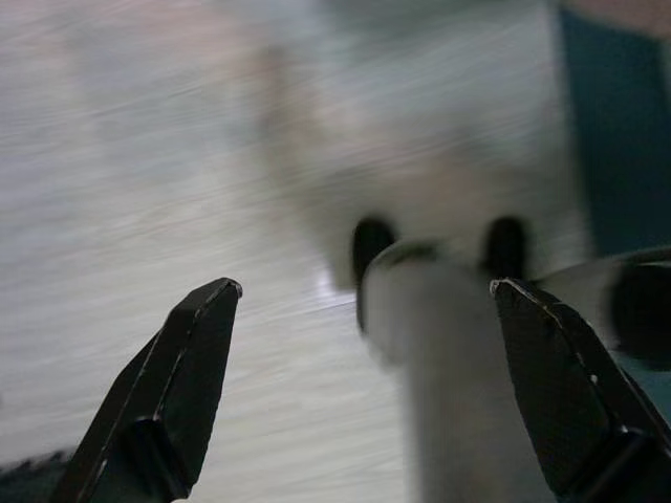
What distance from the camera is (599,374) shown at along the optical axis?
0.074 metres

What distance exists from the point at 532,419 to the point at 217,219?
1.865 ft

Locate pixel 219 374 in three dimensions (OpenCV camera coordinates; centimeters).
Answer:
(-2.6, 2.7, 9.4)

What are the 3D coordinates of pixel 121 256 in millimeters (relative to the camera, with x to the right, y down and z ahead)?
(-314, 8, 614)

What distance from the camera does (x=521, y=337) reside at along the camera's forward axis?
9.8 cm

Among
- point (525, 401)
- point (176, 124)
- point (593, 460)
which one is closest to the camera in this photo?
point (593, 460)

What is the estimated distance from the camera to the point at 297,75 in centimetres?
59.8

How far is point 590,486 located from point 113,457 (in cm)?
7.7

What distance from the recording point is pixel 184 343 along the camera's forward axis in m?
0.078

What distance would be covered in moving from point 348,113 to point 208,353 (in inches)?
22.19

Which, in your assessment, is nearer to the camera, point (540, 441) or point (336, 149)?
point (540, 441)

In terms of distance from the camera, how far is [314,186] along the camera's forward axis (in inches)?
24.05

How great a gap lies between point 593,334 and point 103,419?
8.8 centimetres

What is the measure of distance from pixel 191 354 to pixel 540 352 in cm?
7.0

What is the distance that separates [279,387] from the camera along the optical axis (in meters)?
0.639

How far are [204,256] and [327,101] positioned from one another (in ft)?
0.925

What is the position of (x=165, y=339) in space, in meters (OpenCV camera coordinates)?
(-0.032, 0.016, 0.079)

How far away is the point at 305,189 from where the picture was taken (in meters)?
0.610

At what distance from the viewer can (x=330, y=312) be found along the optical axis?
2.068 feet

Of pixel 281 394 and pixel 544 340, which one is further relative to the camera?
pixel 281 394

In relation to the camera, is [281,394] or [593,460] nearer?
[593,460]

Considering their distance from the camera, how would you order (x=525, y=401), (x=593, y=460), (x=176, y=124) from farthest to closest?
1. (x=176, y=124)
2. (x=525, y=401)
3. (x=593, y=460)

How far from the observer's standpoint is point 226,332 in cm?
10.1
